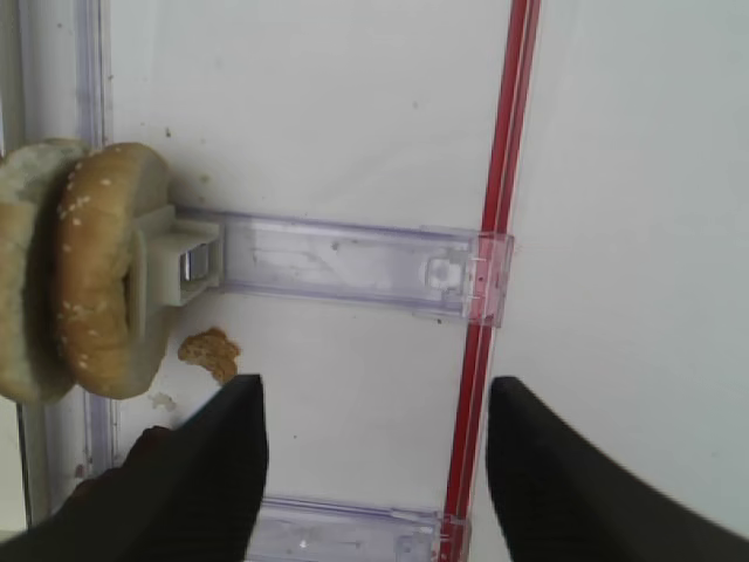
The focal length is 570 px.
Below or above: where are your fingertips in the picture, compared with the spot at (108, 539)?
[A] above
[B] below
[A]

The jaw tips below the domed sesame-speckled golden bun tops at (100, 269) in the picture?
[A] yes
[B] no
[A]

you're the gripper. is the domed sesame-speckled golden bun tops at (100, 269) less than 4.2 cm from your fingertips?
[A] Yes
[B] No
[B]

